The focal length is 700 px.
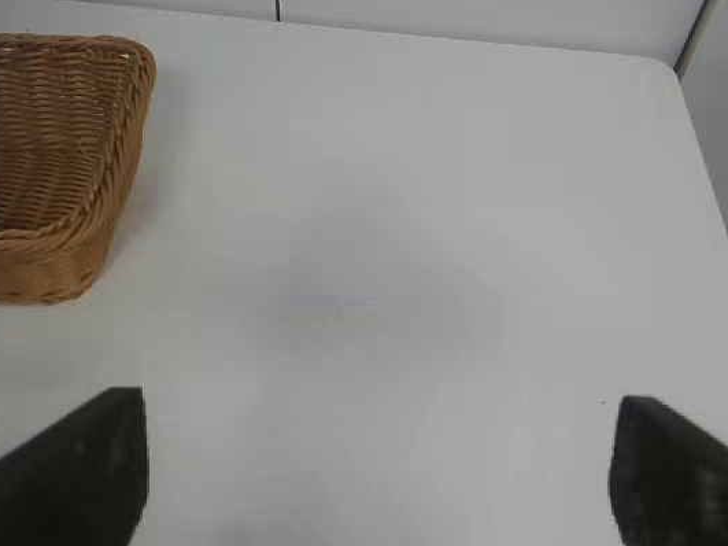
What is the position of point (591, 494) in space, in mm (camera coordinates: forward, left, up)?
(363, -117, -114)

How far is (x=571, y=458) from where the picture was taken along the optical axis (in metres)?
0.377

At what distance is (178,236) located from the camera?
0.489 m

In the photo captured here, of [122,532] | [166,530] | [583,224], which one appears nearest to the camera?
[122,532]

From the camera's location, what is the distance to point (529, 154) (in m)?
0.561

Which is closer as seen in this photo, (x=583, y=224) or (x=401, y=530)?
(x=401, y=530)

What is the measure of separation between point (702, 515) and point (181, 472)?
0.315 meters

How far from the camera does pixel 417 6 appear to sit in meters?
0.663

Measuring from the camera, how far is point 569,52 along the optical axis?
0.672 metres

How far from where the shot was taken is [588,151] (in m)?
0.565

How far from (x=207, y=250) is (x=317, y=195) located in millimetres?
93

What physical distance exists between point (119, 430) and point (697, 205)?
0.509 m

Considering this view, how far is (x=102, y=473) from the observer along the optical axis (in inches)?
4.07

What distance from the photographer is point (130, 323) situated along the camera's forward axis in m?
0.437

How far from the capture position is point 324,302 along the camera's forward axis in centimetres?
45.1

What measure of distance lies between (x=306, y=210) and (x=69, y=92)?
18.0 centimetres

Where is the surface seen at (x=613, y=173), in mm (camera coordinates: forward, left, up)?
(546, -195, 78)

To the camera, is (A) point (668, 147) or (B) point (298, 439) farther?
(A) point (668, 147)

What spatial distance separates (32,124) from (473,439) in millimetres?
370

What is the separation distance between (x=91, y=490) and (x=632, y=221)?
18.73 inches

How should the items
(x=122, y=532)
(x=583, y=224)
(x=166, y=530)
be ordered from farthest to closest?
1. (x=583, y=224)
2. (x=166, y=530)
3. (x=122, y=532)

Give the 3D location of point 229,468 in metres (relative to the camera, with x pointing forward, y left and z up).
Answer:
(0.370, 0.069, -0.101)

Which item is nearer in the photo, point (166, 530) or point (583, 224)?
point (166, 530)
